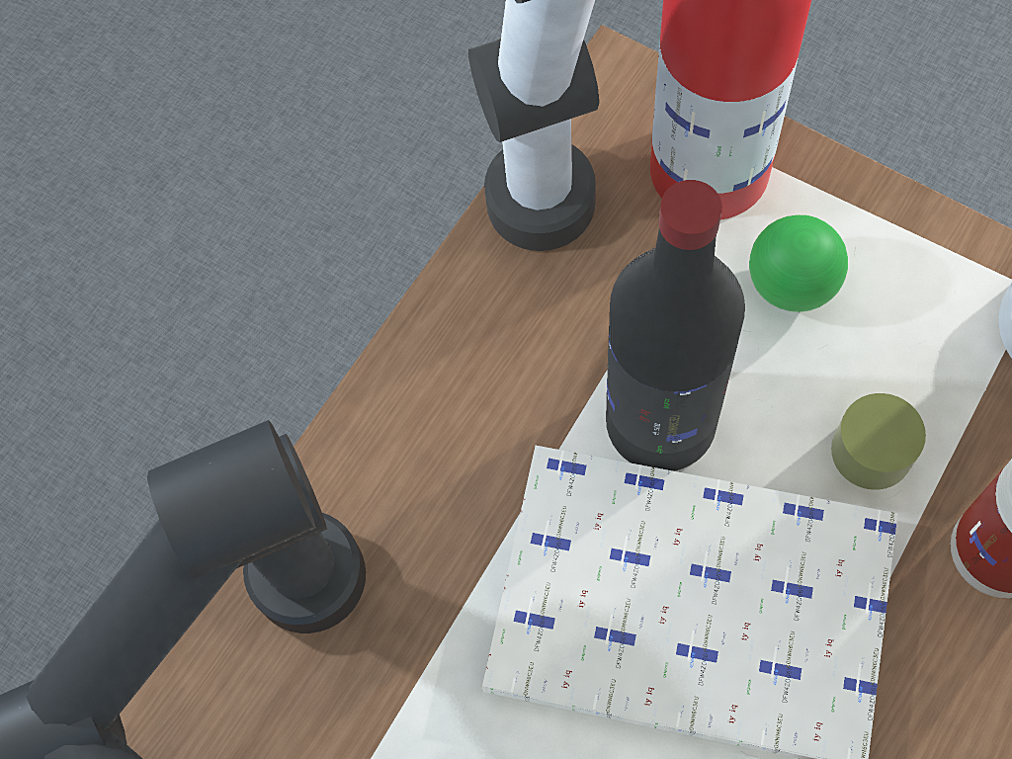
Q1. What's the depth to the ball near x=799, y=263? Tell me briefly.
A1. Close to 93.4 cm.

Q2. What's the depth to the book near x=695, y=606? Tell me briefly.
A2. Close to 90.0 cm.

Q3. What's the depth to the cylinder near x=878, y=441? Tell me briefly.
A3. Close to 91.1 cm.

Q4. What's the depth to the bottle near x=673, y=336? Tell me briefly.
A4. Close to 76.3 cm.

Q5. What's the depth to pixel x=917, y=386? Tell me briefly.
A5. Close to 96.4 cm.

